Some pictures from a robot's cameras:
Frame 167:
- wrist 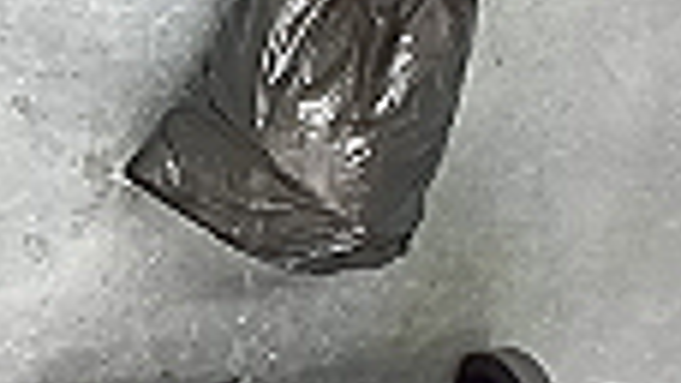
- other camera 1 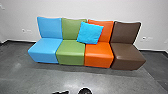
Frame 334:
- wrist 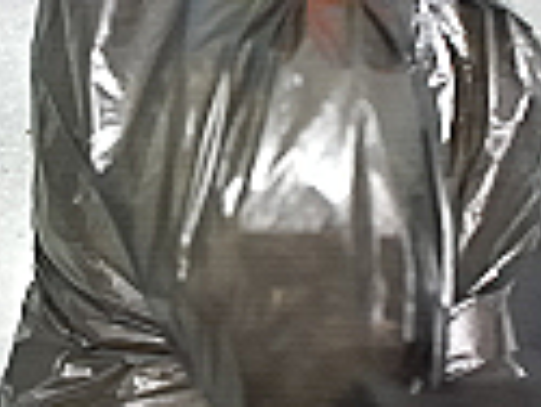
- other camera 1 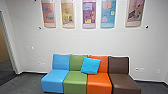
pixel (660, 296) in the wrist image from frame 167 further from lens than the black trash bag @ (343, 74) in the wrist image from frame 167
Yes.
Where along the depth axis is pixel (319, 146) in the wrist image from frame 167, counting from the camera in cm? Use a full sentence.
Seen from the camera, pixel (319, 146) in the wrist image from frame 167 lies at a depth of 41.0 centimeters.
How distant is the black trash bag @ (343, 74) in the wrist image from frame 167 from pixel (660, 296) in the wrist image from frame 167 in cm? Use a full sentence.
The 3D distance between pixel (660, 296) in the wrist image from frame 167 and the black trash bag @ (343, 74) in the wrist image from frame 167 comes to 92.0 centimeters.
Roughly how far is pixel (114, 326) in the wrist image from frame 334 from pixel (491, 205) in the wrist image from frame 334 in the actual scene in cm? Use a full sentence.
The Euclidean distance from pixel (114, 326) in the wrist image from frame 334 to pixel (491, 205) in the wrist image from frame 334 measures 13.4 centimeters.
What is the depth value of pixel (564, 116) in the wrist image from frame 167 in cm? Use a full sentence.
The z-distance from the camera to pixel (564, 116) in the wrist image from frame 167 is 86.5 centimeters.
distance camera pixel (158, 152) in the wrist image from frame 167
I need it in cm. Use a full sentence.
The depth at pixel (158, 152) in the wrist image from frame 167 is 47.0 centimeters.
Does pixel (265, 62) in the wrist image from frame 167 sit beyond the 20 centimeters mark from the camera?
Yes.
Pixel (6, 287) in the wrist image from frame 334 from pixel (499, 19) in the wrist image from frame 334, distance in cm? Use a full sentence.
A straight line from pixel (6, 287) in the wrist image from frame 334 to pixel (499, 19) in the wrist image from frame 334 would be 74.0 centimeters long.
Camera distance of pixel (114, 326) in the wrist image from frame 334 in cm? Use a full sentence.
Pixel (114, 326) in the wrist image from frame 334 has a depth from the camera of 13.3 centimeters.
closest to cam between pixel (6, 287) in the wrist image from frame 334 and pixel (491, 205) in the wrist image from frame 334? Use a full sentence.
From the camera's viewpoint, the closer of pixel (6, 287) in the wrist image from frame 334 and pixel (491, 205) in the wrist image from frame 334 is pixel (491, 205) in the wrist image from frame 334.
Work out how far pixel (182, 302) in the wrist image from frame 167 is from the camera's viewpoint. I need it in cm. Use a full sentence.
The estimated depth of pixel (182, 302) in the wrist image from frame 167 from the camera is 61.8 centimeters.
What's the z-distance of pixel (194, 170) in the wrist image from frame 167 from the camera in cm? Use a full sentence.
Pixel (194, 170) in the wrist image from frame 167 has a depth from the camera of 45.7 centimeters.
